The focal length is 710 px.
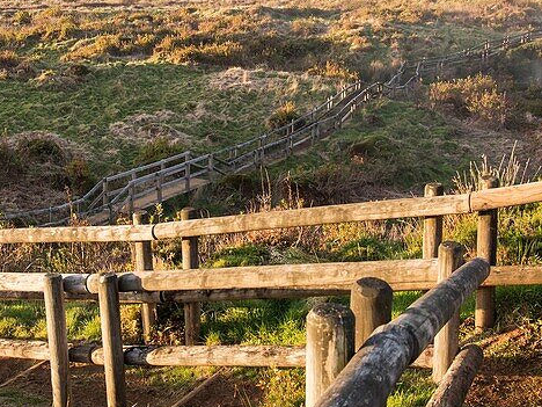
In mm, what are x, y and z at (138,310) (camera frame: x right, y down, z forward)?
(-1316, 1035, 7182)

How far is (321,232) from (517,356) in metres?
4.90

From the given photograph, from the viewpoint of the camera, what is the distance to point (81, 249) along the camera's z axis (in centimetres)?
1107

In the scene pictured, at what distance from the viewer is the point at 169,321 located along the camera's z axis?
6.96 m

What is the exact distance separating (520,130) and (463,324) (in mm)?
19615

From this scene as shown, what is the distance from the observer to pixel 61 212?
53.2 ft

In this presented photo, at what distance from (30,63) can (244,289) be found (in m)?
24.5

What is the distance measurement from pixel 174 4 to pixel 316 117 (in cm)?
3007

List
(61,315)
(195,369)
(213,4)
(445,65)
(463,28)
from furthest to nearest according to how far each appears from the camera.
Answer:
(213,4)
(463,28)
(445,65)
(195,369)
(61,315)

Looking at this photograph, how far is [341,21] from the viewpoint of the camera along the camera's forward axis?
38.2 metres

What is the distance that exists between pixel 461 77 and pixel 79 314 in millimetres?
25277

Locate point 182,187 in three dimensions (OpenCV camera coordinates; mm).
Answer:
(-2309, -456, 18520)

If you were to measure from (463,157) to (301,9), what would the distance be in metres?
24.5

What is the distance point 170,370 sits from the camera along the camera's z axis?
246 inches

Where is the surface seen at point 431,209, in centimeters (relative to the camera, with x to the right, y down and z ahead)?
(118, 3, 529)

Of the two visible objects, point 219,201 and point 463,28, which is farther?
point 463,28

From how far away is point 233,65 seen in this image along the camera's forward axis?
1155 inches

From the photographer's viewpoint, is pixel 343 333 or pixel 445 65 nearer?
pixel 343 333

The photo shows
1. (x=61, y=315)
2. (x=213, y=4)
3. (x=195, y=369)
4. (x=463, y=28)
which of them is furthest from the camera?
(x=213, y=4)

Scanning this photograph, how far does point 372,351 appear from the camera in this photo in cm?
252

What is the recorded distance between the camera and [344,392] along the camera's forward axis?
223cm

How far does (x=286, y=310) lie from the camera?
21.7ft

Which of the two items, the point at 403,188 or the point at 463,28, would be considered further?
the point at 463,28
